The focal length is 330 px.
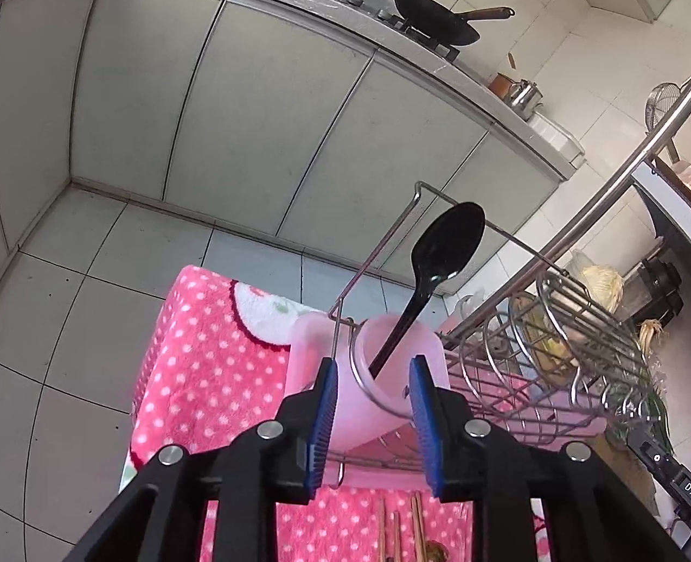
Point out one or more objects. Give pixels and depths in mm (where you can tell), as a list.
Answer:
- wire rack [542,349]
- black spoon [449,246]: 170 mm
- pink cup [379,393]: 159 mm
- pink dotted towel [205,377]: 273 mm

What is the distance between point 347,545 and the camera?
0.752ft

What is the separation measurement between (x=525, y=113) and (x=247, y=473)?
1362 millimetres

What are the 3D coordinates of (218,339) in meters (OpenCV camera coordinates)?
(-0.122, 0.055, 0.300)

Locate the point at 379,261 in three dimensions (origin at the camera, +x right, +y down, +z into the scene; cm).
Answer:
(12.5, -7.2, 122.9)

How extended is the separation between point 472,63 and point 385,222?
85.0 cm

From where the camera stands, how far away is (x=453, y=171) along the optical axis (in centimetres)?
94.9

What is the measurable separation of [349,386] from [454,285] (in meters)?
1.277

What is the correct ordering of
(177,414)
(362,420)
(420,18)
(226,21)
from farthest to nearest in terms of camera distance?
(420,18) → (226,21) → (177,414) → (362,420)

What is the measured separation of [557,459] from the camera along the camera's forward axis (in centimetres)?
6.2

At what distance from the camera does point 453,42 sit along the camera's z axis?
84.1 centimetres

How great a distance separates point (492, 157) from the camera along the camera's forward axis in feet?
2.987

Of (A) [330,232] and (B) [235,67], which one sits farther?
(A) [330,232]

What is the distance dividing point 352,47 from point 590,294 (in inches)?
29.70

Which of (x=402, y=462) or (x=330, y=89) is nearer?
(x=402, y=462)

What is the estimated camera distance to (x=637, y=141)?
2.273 ft

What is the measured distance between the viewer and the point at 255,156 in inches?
34.47

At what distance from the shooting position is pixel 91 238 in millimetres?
794
